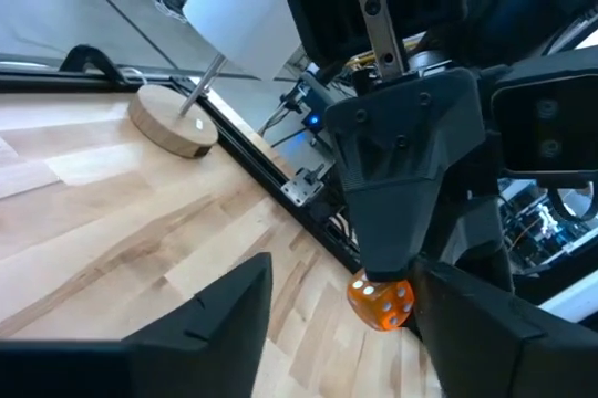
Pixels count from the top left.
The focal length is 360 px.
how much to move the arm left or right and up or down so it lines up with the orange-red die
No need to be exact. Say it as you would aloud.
one centimetre to the right, zero centimetres down
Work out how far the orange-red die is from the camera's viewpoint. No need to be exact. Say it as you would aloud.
ten centimetres
